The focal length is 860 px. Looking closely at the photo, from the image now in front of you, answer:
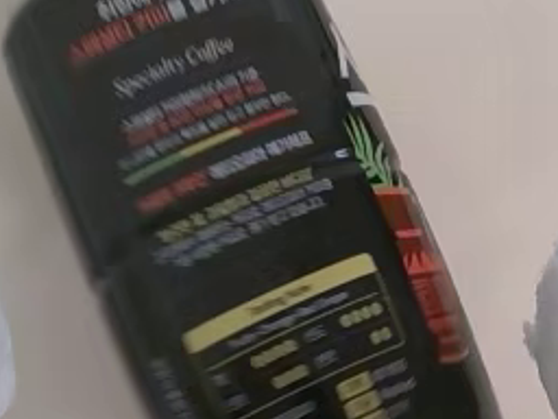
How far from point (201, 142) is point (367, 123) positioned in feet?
0.097

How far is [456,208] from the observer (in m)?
0.224

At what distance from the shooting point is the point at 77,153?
6.07 inches

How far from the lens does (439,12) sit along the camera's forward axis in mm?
239

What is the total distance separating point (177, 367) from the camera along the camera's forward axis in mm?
142

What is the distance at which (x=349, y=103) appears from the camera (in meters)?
0.153

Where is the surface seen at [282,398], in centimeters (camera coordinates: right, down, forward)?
(0.1, 3.1, 13.8)

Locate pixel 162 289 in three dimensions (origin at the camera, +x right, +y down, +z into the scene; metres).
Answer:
(-0.019, 0.013, 0.144)

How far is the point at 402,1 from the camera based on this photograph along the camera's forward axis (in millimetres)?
239

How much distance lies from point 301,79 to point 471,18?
103 mm

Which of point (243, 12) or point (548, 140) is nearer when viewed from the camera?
point (243, 12)

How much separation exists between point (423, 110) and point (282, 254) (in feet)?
0.336

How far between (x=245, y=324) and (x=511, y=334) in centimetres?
10.1

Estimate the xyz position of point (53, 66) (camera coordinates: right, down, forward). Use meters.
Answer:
(-0.040, -0.025, 0.158)

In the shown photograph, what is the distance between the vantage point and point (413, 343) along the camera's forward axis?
0.141 metres

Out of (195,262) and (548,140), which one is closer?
(195,262)

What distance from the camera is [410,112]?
0.231 metres

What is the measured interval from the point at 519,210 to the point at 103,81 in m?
0.119

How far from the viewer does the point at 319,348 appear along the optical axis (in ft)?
0.456

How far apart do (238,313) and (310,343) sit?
1.3 cm
